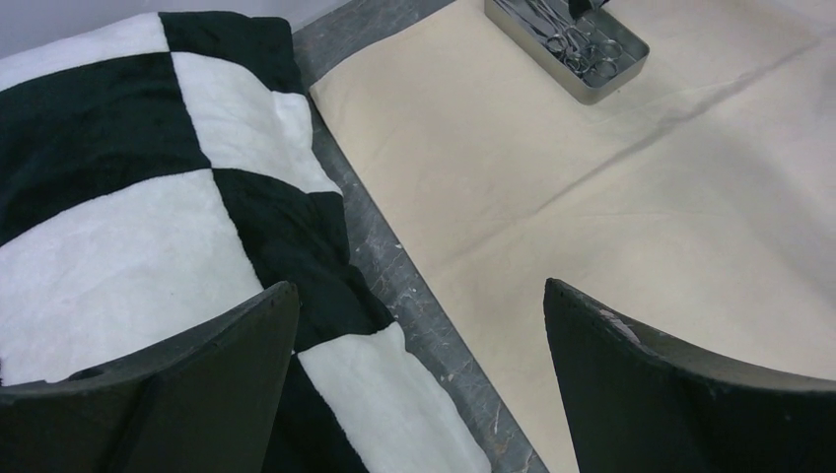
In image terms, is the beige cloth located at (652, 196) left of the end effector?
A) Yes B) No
B
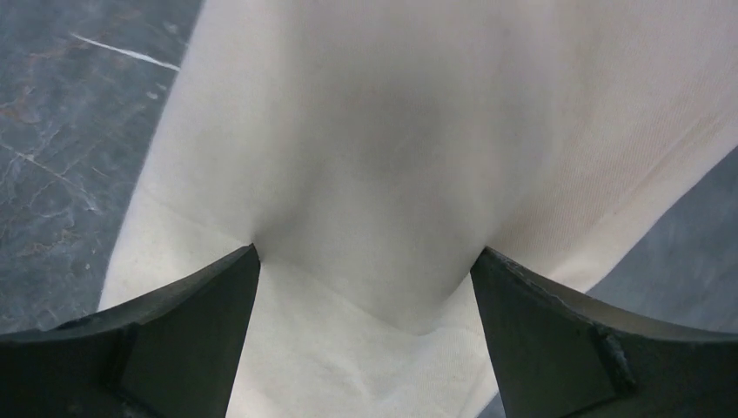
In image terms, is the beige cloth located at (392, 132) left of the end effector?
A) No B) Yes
A
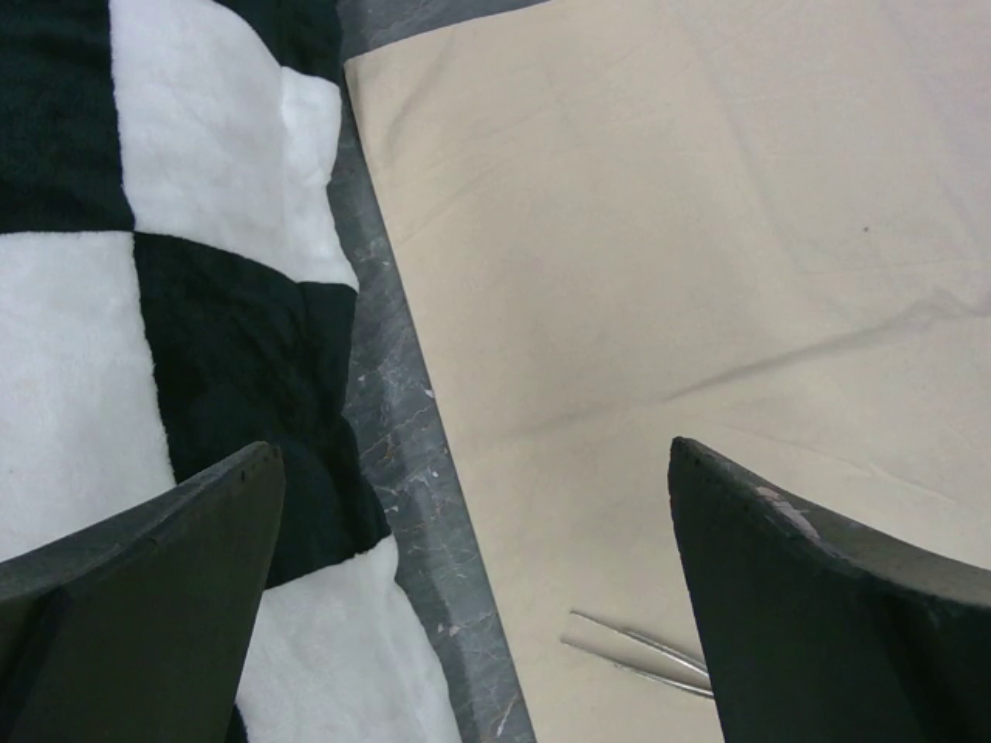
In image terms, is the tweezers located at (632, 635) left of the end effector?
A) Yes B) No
B
